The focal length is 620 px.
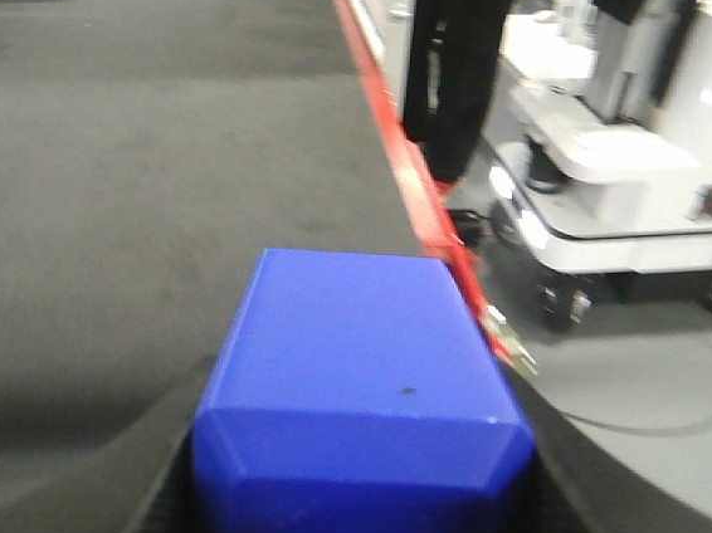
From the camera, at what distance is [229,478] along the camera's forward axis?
81mm

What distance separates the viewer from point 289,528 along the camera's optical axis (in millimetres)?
85

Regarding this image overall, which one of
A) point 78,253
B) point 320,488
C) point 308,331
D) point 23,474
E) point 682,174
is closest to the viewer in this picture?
point 320,488

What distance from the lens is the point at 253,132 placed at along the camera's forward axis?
76.2cm

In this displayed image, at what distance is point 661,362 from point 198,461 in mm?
1703

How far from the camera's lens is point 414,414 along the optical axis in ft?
0.276

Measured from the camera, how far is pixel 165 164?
27.12 inches

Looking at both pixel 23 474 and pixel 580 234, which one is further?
pixel 580 234

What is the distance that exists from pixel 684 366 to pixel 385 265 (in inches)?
65.85

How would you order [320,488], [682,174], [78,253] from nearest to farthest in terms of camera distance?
[320,488], [78,253], [682,174]

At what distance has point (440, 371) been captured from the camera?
0.095 meters

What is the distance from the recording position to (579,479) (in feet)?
0.260

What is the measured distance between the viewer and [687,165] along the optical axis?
4.425 ft

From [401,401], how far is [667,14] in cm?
145.6

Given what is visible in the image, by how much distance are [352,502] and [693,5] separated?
1458 millimetres

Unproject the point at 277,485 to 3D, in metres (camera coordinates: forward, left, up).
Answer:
(0.082, 0.010, -0.028)

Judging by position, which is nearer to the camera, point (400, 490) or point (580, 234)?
point (400, 490)

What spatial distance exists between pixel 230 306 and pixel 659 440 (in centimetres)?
122.6

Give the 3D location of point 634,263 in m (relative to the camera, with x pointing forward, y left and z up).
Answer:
(1.509, -0.669, 0.008)

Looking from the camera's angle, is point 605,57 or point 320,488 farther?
point 605,57

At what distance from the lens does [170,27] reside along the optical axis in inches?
42.97

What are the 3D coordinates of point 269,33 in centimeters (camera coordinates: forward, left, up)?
(108.8, 15.2, 41.1)

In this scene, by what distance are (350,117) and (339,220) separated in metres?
0.248
